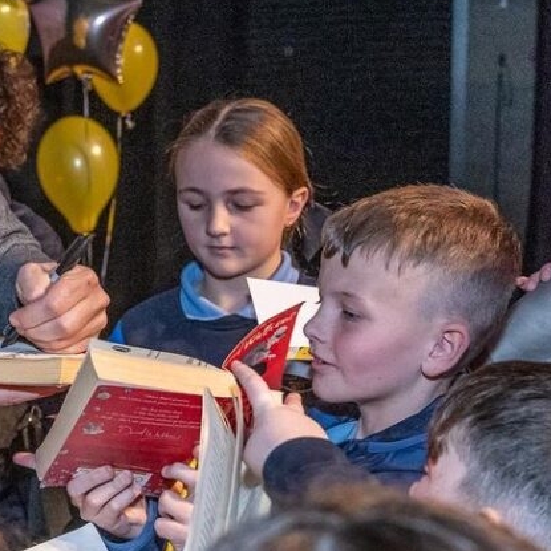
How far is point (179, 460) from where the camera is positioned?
168 centimetres

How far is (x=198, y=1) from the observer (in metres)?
5.32

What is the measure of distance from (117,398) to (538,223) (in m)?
3.80

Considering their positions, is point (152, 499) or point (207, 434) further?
point (152, 499)

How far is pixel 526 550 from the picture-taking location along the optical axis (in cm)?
84

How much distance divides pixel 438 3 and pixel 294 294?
395 centimetres

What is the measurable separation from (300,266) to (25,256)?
4.21 ft

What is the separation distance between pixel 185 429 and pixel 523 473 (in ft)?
1.28

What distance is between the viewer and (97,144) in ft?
16.4

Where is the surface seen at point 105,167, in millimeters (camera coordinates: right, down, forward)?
(-607, -384, 5031)

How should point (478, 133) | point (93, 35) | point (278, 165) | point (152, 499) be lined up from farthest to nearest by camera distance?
point (478, 133) > point (93, 35) > point (278, 165) > point (152, 499)

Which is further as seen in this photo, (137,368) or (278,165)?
(278,165)

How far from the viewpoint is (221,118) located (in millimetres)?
2954

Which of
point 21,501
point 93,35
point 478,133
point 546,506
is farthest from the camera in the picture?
point 478,133

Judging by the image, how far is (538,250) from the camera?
515cm

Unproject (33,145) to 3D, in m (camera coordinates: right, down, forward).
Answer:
(-0.97, -0.52, 5.64)

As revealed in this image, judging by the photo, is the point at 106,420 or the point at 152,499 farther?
the point at 152,499

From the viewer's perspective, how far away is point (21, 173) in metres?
5.77

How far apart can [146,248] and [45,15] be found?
3.44 ft

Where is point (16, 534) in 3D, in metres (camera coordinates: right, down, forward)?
(-0.56, 0.56, 3.03)

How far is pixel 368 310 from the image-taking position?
1.93 m

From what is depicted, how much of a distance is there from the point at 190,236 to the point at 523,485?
5.27 ft

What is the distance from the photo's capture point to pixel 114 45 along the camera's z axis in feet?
15.9
